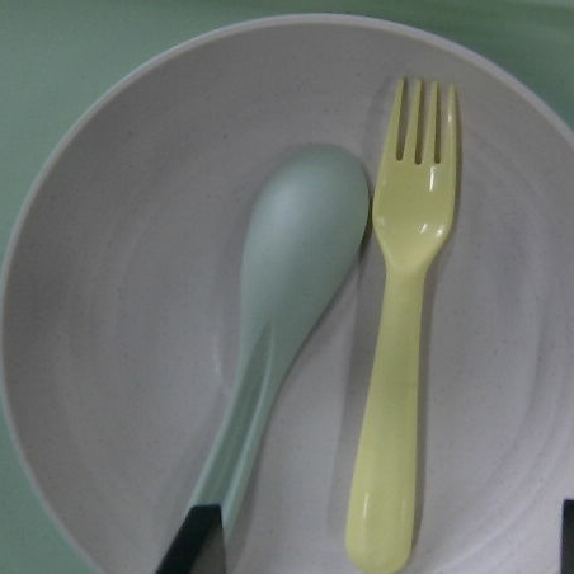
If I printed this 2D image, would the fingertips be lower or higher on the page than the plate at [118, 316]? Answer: lower
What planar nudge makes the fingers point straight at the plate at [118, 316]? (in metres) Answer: left: 0.089 metres / up: 0.050 metres
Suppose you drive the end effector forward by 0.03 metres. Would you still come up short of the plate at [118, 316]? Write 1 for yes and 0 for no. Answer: 1
